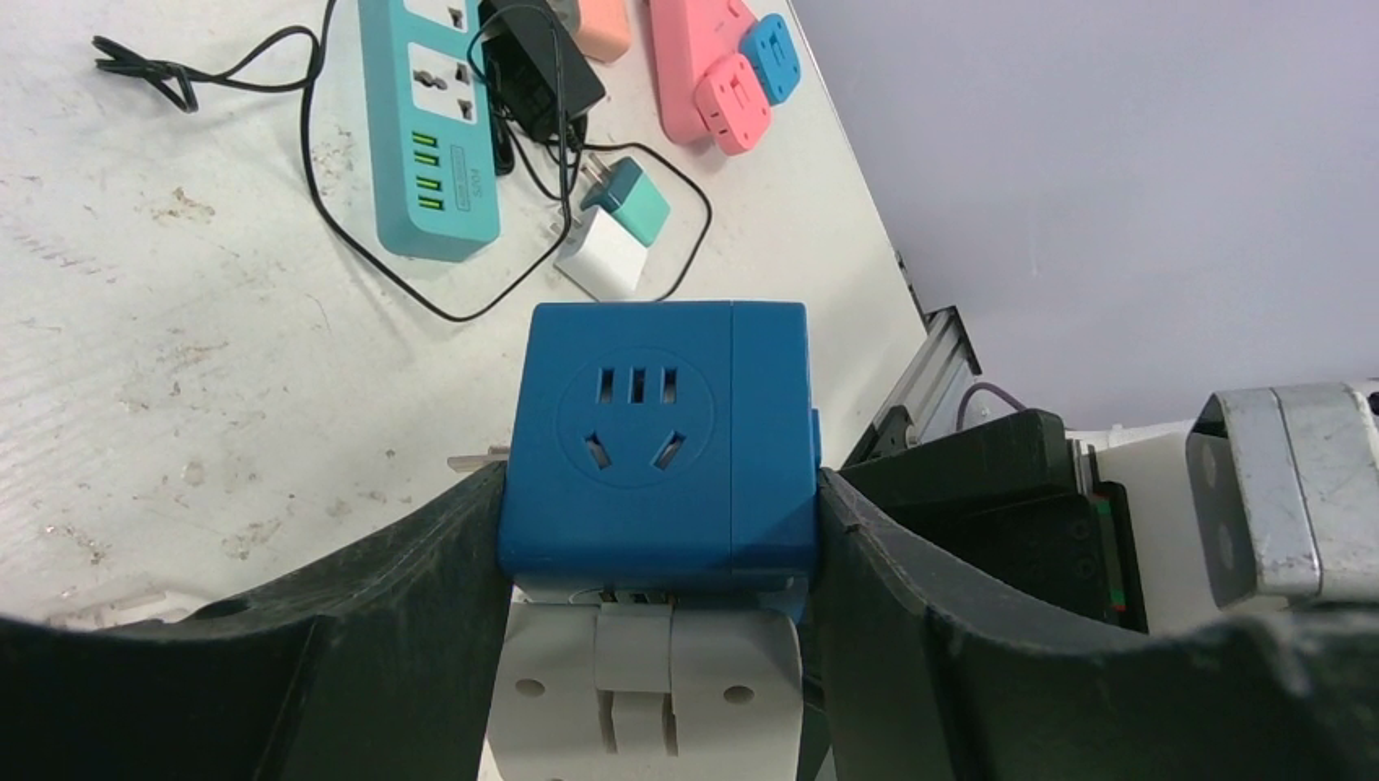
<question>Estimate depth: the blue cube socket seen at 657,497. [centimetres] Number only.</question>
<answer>12.9</answer>
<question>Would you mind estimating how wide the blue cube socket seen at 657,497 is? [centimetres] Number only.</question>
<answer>5.8</answer>
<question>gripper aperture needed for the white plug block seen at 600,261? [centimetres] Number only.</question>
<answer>4.7</answer>
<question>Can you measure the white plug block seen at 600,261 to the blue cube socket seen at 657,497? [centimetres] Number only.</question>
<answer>29.5</answer>
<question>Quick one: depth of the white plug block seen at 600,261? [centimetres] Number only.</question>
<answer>40.4</answer>
